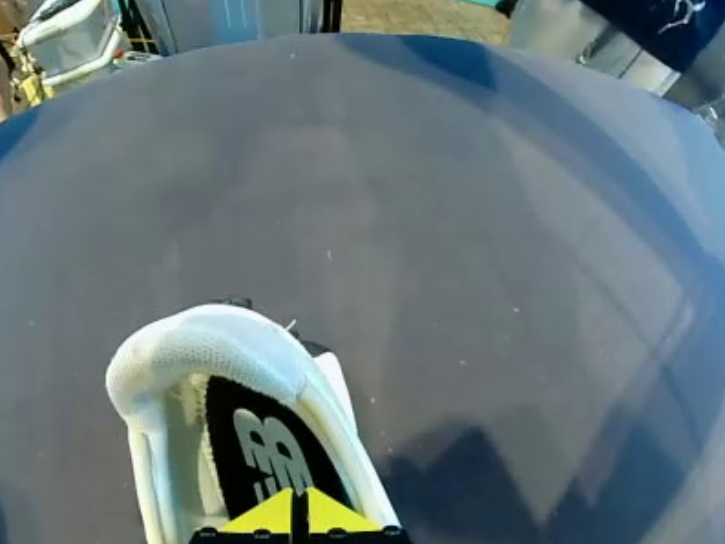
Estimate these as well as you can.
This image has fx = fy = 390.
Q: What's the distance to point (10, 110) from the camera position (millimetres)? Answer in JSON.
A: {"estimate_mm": 708}
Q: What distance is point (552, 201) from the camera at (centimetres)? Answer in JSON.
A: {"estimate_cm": 26.9}
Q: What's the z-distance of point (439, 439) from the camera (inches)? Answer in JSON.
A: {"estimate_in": 7.5}
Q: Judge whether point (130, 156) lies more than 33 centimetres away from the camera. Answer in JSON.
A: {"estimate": false}
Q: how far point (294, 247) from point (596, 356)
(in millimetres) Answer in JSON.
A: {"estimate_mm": 210}
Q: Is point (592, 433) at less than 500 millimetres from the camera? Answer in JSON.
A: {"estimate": true}
